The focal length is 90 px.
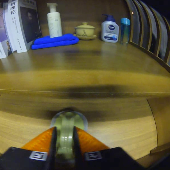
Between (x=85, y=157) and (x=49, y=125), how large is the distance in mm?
139

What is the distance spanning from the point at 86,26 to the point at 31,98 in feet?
1.062

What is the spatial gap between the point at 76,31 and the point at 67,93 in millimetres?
287

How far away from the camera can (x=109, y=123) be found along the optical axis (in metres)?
0.187

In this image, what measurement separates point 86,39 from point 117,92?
0.269 meters

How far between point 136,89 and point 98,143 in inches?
3.75

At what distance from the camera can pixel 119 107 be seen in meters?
0.226

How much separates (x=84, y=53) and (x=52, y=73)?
0.102 m

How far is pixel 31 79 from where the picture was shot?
0.120m

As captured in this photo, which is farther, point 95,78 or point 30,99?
point 30,99

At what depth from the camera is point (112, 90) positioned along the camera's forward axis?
0.113 m

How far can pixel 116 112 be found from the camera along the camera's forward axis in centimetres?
21.2

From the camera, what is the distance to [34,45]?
217 mm

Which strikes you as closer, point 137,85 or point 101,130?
point 137,85

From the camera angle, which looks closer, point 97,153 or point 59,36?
point 97,153

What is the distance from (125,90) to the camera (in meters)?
0.115

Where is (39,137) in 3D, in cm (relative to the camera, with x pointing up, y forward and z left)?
(-7.7, 8.8, 5.4)

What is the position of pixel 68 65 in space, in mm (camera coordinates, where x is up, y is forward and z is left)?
(39, 154, 26)

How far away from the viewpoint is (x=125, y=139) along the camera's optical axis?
16.0 cm

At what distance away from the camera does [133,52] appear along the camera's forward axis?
0.255 metres

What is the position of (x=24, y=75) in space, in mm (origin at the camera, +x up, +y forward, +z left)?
(20, 128, 98)

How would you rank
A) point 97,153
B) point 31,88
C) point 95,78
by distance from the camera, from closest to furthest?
point 97,153, point 31,88, point 95,78

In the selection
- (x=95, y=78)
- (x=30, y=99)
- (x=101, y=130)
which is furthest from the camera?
(x=30, y=99)
